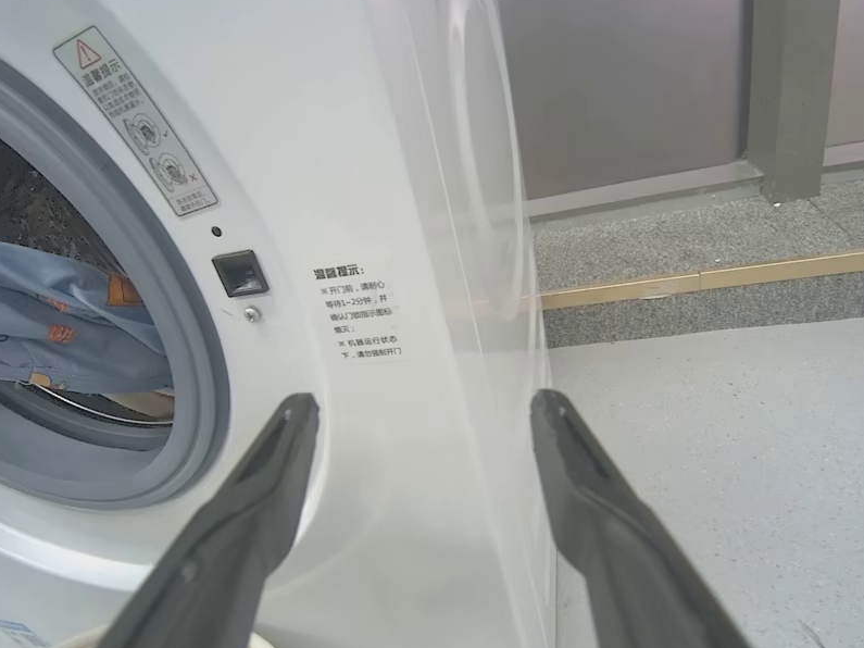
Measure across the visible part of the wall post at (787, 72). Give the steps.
Real size ≈ 15.0 cm
Edges: (741, 71), (831, 73)
Apparent size = √((831 - 741)² + (73 - 71)²) = 90 px
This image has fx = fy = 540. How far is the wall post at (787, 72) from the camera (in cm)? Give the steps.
Distance from the camera = focal length · real size / apparent size = 540 · 15.0 / 90 = 90.0 cm
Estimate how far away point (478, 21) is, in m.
0.38
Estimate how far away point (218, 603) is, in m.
0.07
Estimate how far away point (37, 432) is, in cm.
44.6
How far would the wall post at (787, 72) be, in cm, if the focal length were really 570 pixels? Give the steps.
Distance from the camera = focal length · real size / apparent size = 570 · 15.0 / 90 = 95.0 cm
